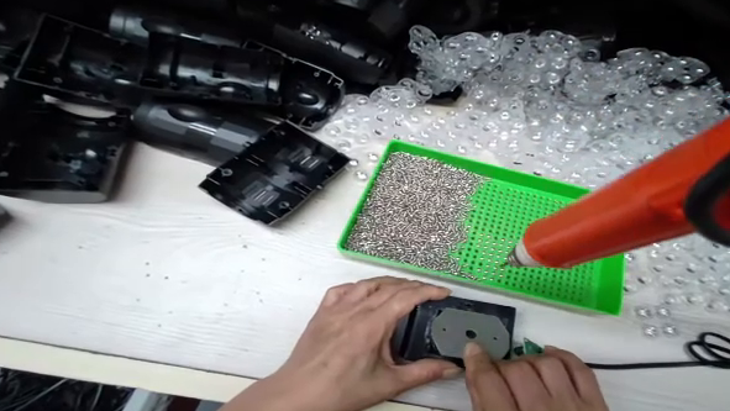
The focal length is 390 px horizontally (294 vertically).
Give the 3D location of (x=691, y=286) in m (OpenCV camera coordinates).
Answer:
(0.318, 0.105, 0.346)

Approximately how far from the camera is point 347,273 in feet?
1.172

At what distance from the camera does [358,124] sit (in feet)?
1.306

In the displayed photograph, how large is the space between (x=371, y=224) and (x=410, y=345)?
0.432 feet

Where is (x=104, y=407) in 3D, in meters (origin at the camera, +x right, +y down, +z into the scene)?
(-0.352, 0.366, 0.614)

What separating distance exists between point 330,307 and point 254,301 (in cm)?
7.0

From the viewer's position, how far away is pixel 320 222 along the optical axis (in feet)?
1.234

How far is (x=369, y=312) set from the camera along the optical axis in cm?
28.7

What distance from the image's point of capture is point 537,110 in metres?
0.408

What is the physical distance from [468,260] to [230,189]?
0.746 feet

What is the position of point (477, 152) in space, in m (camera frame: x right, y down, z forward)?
(0.122, -0.076, 0.408)

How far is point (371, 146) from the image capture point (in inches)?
15.98

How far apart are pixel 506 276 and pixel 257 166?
26.1cm

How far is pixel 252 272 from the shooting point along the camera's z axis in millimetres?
354

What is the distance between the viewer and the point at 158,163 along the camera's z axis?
1.298 feet

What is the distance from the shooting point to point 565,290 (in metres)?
0.341
